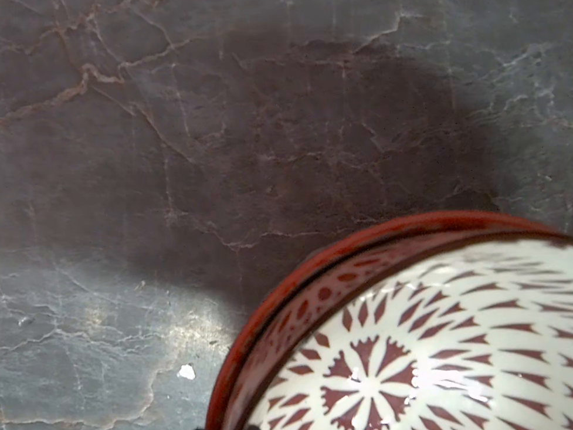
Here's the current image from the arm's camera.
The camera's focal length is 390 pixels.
- the surface at (146, 359) distance to camera: 14.6 centimetres
- depth reading for the surface at (250, 146): 13.9 centimetres
- camera depth of the surface at (274, 170): 14.2 centimetres
- the surface at (237, 155) depth estimate: 13.9 centimetres
- the surface at (493, 187) camera depth: 15.5 centimetres
